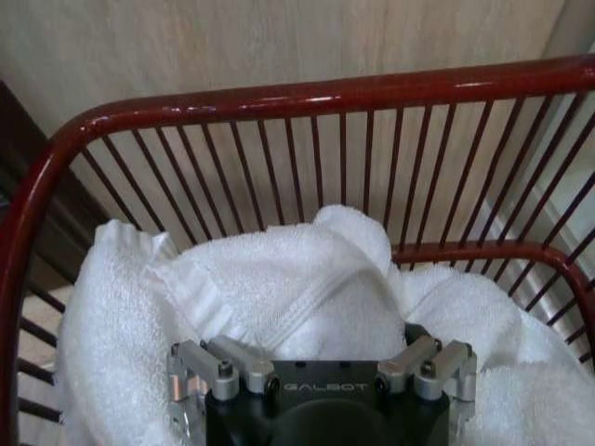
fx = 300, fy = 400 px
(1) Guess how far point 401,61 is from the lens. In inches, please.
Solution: 13.9
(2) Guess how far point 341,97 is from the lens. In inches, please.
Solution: 8.1
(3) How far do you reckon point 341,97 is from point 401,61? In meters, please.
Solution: 0.191
